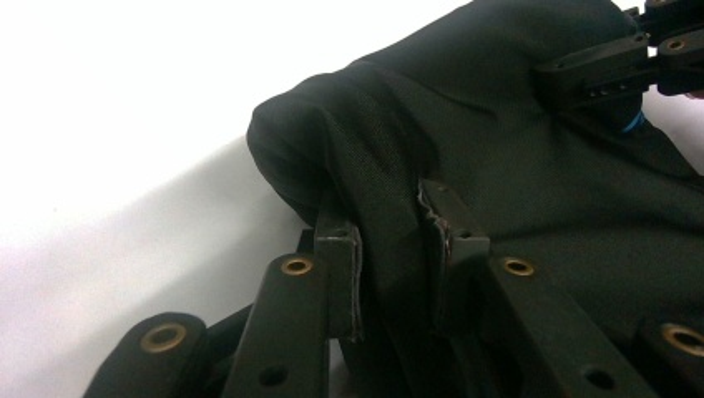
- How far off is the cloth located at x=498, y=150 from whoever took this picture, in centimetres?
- 16.1 centimetres
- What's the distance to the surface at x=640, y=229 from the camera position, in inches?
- 6.5 inches
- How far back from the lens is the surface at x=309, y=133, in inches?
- 3.9 inches
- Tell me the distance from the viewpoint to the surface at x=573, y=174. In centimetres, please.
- 17.2 centimetres
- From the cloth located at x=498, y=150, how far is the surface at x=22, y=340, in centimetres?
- 18.7 centimetres
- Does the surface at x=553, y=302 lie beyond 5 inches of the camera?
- no
